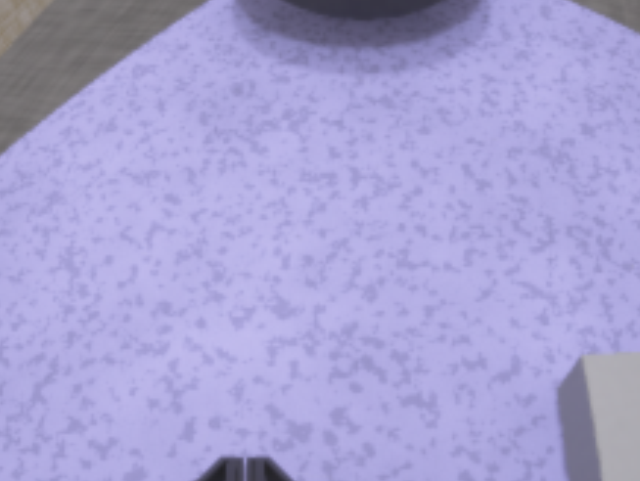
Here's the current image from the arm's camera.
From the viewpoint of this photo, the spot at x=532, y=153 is 8.3 inches away.
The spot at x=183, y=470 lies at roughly 6.0 inches from the camera.
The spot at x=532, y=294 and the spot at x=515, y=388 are 1.2 inches apart.
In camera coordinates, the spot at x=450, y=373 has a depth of 6.5 inches.
